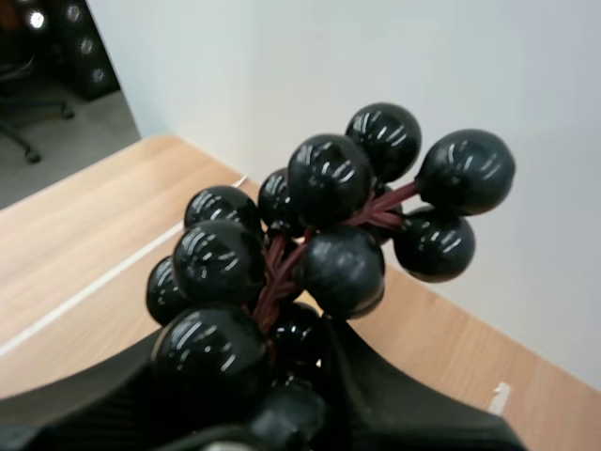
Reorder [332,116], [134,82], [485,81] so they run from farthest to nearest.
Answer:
[134,82]
[332,116]
[485,81]

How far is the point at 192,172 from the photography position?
0.59 m

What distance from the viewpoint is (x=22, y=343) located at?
1.289 ft

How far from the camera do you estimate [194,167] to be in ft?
1.97

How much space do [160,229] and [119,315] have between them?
134mm

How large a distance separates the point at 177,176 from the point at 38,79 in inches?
83.72

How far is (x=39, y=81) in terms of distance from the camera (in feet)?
6.73

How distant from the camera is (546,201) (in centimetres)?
30.3

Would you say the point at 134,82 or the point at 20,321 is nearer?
the point at 20,321

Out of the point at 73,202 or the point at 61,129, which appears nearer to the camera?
the point at 73,202

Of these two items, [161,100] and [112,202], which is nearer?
[112,202]

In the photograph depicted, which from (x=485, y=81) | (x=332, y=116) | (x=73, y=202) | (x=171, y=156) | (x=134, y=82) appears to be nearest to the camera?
(x=485, y=81)

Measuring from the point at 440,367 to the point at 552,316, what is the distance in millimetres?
124

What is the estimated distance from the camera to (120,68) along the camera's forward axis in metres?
0.67

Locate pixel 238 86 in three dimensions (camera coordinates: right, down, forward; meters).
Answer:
(-0.087, -0.190, 0.484)

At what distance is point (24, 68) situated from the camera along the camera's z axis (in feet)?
6.24

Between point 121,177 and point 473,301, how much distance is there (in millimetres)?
540

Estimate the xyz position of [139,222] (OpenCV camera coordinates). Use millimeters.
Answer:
(-233, -10, 518)

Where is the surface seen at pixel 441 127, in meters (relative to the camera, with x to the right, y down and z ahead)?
(0.125, -0.092, 0.327)

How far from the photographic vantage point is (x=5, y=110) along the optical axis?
6.048ft

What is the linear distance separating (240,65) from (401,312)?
0.36 meters

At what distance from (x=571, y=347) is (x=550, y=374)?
0.139 ft

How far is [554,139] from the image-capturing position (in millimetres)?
272
